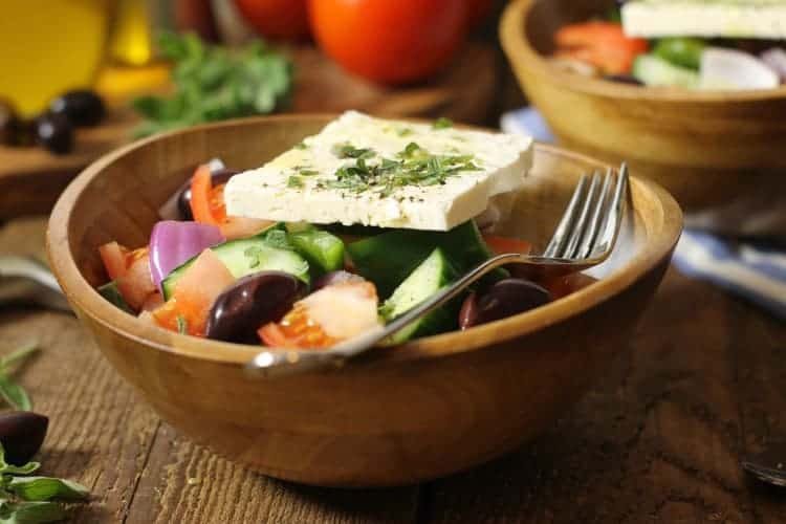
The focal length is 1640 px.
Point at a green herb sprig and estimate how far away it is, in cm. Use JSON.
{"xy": [216, 83], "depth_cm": 73.7}
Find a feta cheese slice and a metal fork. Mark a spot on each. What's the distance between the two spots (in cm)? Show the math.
Feta cheese slice: pixel (388, 191), depth: about 46.9 cm
Metal fork: pixel (560, 258), depth: about 48.1 cm
Offset across the image: about 5.4 cm
Depth offset = 48.1 - 46.9 = 1.2 cm
Straight-line distance = sqrt(offset across the image^2 + depth offset^2) = sqrt(5.4^2 + 1.2^2) = 5.5 cm
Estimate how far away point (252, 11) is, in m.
0.820
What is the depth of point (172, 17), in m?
0.844
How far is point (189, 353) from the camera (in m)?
0.415
